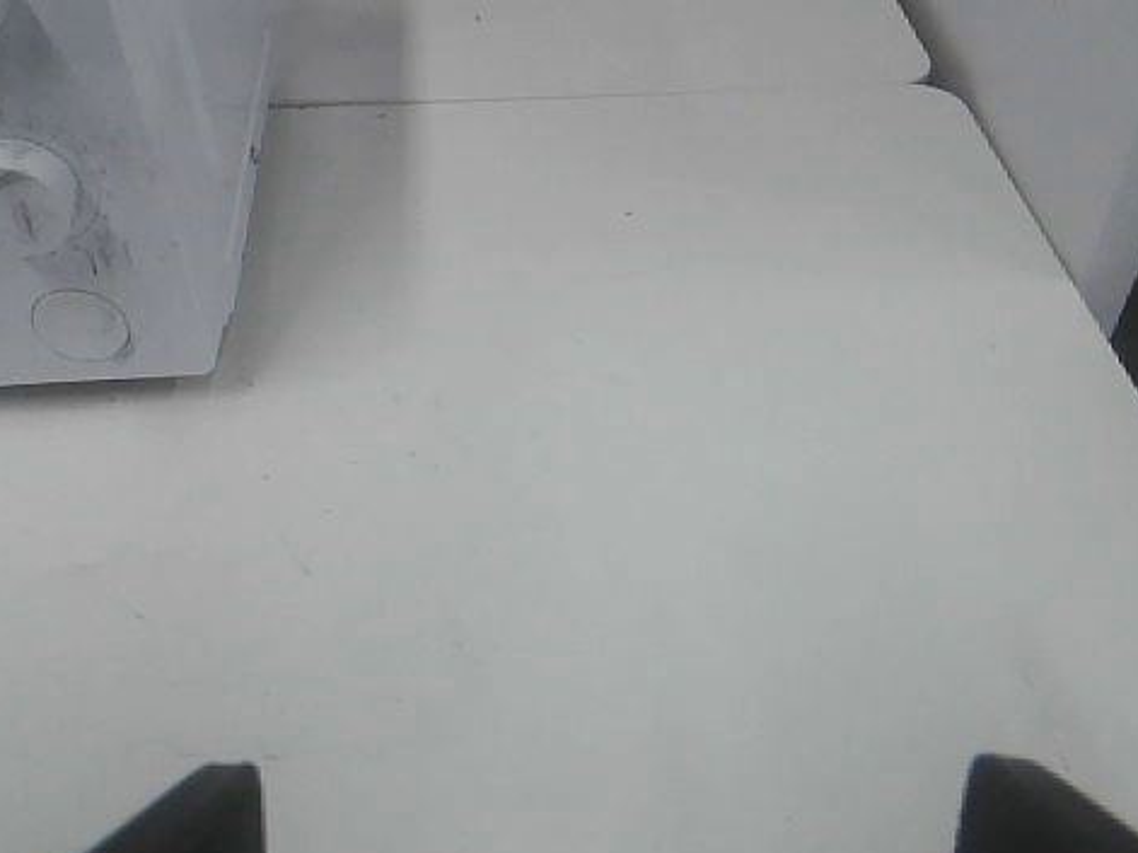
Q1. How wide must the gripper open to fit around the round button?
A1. About 1.4 in.

